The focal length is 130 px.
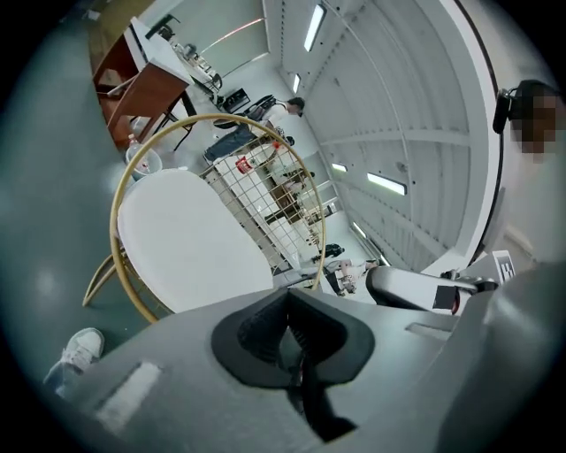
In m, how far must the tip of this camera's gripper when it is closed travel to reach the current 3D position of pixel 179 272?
0.177

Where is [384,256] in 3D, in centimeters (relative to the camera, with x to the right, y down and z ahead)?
(372.3, 120.5, 422.5)

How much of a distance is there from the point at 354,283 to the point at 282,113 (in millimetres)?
2371

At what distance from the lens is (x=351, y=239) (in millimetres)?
5178

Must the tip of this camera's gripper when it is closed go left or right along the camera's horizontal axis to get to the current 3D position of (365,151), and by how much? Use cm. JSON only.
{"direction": "right", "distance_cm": 198.1}

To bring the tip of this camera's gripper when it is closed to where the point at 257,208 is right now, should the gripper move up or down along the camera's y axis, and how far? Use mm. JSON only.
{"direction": "up", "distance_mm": 126}

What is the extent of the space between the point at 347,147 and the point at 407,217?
257.1 cm

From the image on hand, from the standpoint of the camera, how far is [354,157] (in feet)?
11.188

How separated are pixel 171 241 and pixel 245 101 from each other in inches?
250.72

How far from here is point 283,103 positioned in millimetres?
1389

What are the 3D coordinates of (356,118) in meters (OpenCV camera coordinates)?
(1.575, -2.294, 2.235)

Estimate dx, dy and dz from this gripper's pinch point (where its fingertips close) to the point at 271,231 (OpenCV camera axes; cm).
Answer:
(-7.0, -1.7, 52.2)

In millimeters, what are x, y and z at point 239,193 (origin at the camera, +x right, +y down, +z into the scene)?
(-184, -125, 526)

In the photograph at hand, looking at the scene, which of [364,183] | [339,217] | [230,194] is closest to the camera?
[230,194]

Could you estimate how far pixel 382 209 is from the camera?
125.45 inches

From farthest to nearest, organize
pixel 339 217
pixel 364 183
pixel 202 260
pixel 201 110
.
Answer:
pixel 339 217 > pixel 364 183 > pixel 201 110 > pixel 202 260

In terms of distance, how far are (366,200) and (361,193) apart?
37.3 cm

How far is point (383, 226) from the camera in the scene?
3.690m

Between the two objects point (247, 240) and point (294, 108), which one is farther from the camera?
point (294, 108)

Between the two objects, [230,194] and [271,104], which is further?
[271,104]

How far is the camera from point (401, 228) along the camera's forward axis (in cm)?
269.0

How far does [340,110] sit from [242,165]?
3.668 metres

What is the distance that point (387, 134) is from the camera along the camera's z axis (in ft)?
5.331

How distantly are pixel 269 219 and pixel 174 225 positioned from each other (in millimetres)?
437

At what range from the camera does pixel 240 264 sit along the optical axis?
307 mm

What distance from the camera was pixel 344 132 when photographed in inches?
121.92
